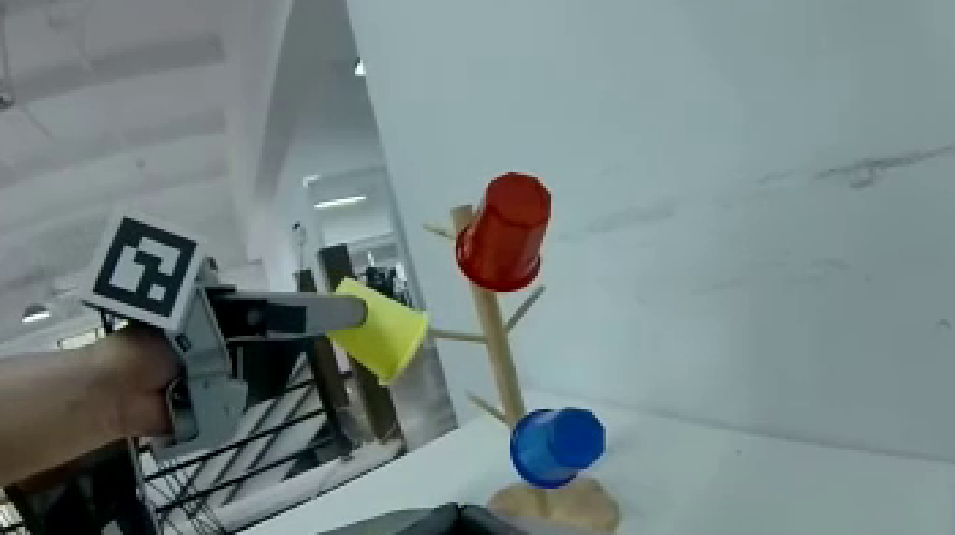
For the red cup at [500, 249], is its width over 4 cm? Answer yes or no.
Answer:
Yes
